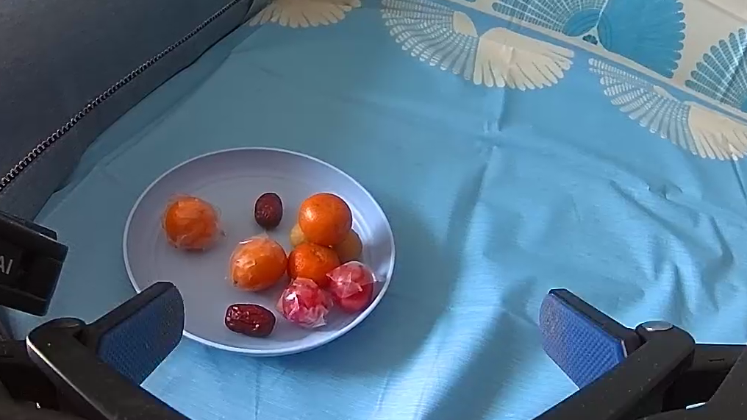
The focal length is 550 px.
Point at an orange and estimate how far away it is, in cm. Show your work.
Pixel: (323, 218)
Endpoints: (298, 216), (351, 222)
Span in the image = √((351 − 298)² + (222 − 216)²) = 53 px
True span ≈ 3.7 cm
Depth = focal length × true span / span in the image = 550 × 3.7 / 53 = 38.4 cm
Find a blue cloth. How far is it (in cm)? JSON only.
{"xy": [507, 194], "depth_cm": 49.5}
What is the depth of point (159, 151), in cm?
45.9
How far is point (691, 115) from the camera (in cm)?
64.1
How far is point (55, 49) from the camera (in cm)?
39.3
